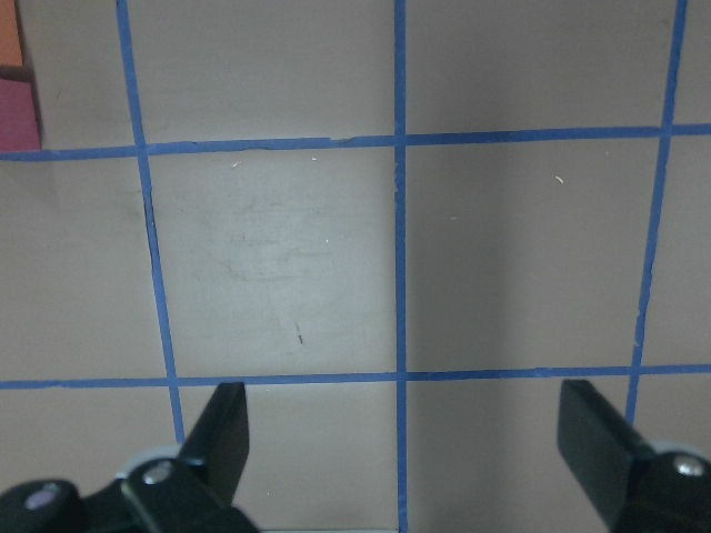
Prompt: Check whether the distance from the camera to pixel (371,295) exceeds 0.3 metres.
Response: Yes.

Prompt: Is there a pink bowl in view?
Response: No.

